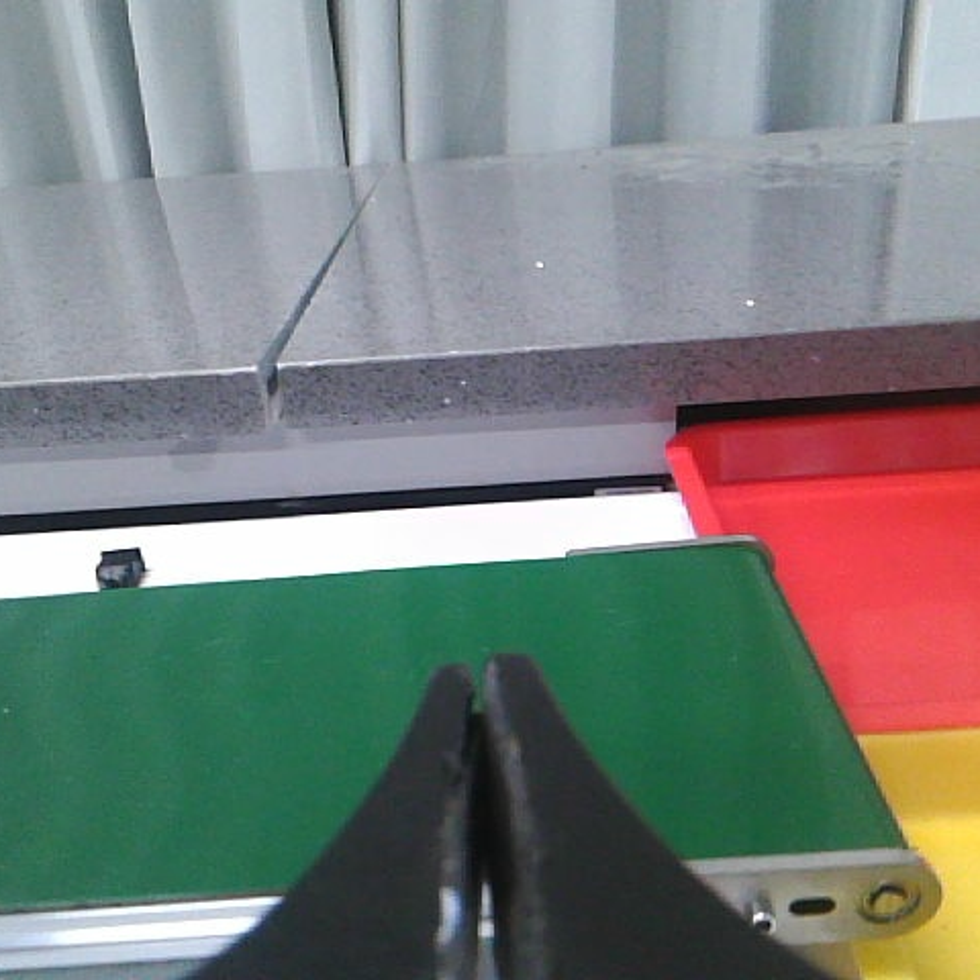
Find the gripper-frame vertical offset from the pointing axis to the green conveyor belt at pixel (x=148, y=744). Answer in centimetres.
down 12.2
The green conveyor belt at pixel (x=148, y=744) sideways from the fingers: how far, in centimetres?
left 10.6
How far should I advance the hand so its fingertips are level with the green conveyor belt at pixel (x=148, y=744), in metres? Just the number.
0.168
